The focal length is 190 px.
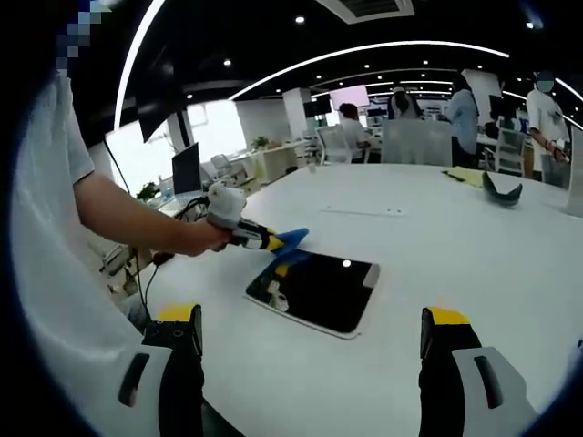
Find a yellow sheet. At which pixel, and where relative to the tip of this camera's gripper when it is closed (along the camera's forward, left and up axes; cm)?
(465, 178), offset (46.9, -68.9, 24.2)

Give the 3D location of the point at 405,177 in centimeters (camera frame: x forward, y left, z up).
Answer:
(75.2, -45.0, 20.0)

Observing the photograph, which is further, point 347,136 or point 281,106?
point 281,106

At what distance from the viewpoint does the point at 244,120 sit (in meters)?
4.907

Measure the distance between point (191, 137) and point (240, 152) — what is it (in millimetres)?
1511

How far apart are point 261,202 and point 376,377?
76.5cm

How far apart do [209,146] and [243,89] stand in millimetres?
1771

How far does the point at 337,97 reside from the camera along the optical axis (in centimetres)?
249.6

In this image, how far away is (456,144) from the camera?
1.555 metres

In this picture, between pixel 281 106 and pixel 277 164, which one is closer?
pixel 277 164

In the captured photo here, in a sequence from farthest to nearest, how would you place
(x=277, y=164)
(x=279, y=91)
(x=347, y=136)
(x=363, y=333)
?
(x=279, y=91) → (x=277, y=164) → (x=347, y=136) → (x=363, y=333)

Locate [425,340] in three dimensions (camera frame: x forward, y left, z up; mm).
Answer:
(73, -66, -64)

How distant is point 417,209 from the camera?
0.490m

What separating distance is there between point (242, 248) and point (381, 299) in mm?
385

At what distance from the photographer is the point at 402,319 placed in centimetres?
23.3

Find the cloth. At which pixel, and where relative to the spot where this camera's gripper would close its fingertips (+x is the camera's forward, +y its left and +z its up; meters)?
(291, 239), offset (0.310, 0.039, 0.014)

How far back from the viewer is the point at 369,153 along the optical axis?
2226 millimetres

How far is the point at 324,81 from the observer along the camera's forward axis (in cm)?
483.9

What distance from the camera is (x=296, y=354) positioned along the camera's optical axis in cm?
22.4
